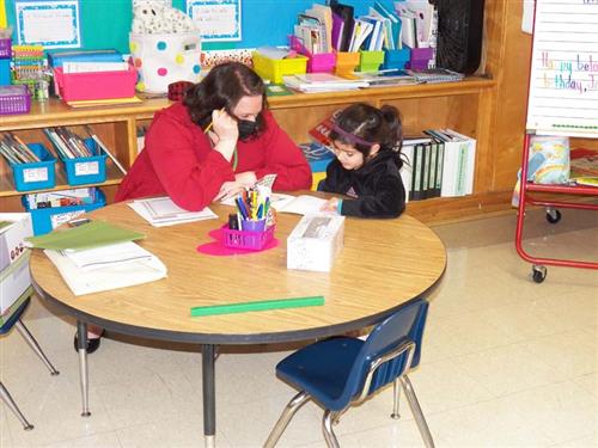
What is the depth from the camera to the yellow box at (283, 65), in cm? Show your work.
Edges: (252, 66), (306, 71)
Real span across the line of sight ≈ 27.0 cm
Span in the image = √((306 − 252)² + (71 − 66)²) = 54 px
Focal length ≈ 880 px
Depth = focal length × real span ÷ span in the image = 880 × 27.0 ÷ 54 = 440.0 cm
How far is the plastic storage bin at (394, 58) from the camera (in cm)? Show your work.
Edges: (384, 58), (410, 58)
Real span across the line of sight ≈ 13.6 cm
Span in the image = 410 − 384 = 26 px
Depth = focal length × real span ÷ span in the image = 880 × 13.6 ÷ 26 = 460.3 cm
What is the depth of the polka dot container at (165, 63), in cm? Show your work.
Edges: (131, 53), (201, 53)
Real span across the line of sight ≈ 32.2 cm
Span in the image = 201 − 131 = 70 px
Depth = focal length × real span ÷ span in the image = 880 × 32.2 ÷ 70 = 404.8 cm
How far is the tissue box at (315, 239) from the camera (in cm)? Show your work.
Edges: (316, 213), (316, 272)
Real span across the line of sight ≈ 16.0 cm
Span in the image = 272 − 213 = 59 px
Depth = focal length × real span ÷ span in the image = 880 × 16.0 ÷ 59 = 238.6 cm
